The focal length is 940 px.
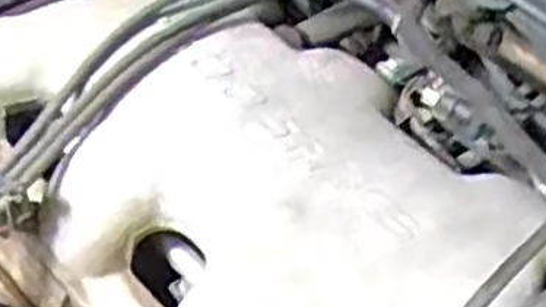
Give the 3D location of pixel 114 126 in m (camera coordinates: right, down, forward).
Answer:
(-0.086, -0.015, 0.512)

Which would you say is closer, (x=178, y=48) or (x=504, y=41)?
(x=504, y=41)

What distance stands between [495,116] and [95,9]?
0.818ft

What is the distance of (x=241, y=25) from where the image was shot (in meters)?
0.591

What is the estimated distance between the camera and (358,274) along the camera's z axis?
0.453 meters

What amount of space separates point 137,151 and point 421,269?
0.163 meters

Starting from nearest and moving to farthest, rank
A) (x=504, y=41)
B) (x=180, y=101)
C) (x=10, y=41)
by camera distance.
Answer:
(x=504, y=41) < (x=180, y=101) < (x=10, y=41)

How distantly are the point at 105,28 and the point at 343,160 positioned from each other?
0.182m

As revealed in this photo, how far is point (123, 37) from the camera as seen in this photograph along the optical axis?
1.795 feet

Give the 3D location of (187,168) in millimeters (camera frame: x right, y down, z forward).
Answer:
(-45, 8, 494)

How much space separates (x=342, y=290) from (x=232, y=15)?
217 millimetres

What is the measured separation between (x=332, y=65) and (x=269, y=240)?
13.7 centimetres

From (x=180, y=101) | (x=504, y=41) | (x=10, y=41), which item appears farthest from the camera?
(x=10, y=41)

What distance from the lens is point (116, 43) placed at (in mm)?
542

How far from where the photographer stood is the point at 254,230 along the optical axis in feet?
1.561

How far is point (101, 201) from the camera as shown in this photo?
49.8 cm

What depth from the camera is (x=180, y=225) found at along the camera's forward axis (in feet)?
1.614

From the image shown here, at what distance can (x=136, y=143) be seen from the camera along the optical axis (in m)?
0.505

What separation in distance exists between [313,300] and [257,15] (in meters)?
0.230

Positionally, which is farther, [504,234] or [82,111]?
[82,111]

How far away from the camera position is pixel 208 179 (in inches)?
19.42

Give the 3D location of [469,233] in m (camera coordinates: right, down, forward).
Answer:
(0.099, 0.040, 0.472)

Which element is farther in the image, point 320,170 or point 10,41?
point 10,41
